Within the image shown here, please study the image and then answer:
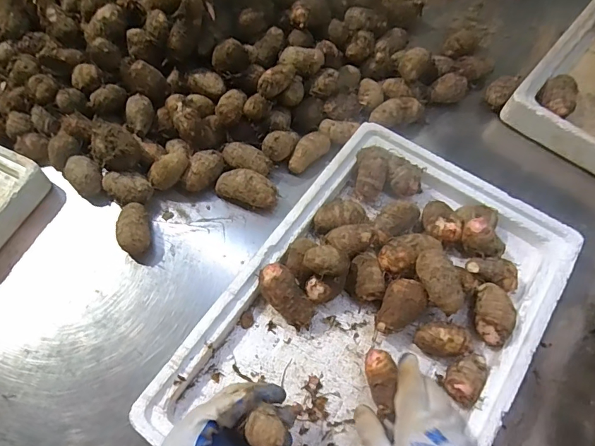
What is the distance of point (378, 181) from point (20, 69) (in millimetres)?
540

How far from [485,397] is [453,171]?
26.9 cm

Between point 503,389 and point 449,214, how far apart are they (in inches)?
7.75

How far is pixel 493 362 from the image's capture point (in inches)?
18.16

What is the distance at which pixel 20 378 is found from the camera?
0.452 metres

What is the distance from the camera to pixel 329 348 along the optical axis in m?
0.467

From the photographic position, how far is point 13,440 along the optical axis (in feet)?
1.383

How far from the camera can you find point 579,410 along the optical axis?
0.486 m

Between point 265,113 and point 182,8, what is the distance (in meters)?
0.169

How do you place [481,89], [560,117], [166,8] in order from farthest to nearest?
[481,89] → [560,117] → [166,8]

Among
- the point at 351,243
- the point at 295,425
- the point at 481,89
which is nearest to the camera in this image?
the point at 295,425

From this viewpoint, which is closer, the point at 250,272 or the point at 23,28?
the point at 250,272

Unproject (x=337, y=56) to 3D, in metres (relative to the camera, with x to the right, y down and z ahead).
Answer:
(0.057, -0.248, 0.623)

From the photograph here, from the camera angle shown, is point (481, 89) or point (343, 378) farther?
point (481, 89)

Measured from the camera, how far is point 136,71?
1.802 ft

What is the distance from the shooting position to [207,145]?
0.572 meters

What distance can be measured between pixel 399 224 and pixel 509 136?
0.285 metres

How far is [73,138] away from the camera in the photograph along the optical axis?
1.786 feet

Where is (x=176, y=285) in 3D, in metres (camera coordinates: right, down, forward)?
(-0.153, 0.079, 0.510)

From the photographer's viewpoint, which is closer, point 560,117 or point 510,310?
point 510,310

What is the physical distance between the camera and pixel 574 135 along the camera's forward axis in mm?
595

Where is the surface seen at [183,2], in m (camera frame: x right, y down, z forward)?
(-0.144, -0.279, 0.510)

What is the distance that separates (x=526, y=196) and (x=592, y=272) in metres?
0.122
